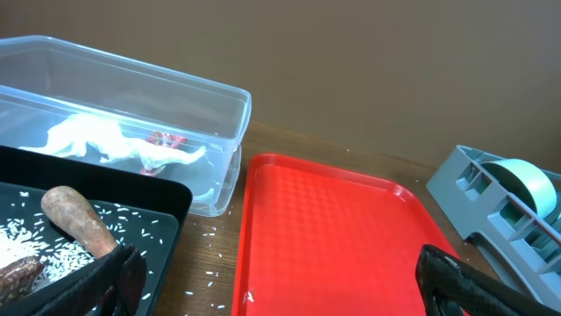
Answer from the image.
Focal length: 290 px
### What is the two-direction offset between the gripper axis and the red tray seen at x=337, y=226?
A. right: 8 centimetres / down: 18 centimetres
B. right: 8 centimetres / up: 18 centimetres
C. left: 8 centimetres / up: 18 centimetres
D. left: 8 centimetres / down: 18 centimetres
A

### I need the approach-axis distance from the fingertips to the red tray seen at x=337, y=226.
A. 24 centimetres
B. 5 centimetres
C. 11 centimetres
A

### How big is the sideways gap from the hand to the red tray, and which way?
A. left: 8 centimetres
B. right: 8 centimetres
B

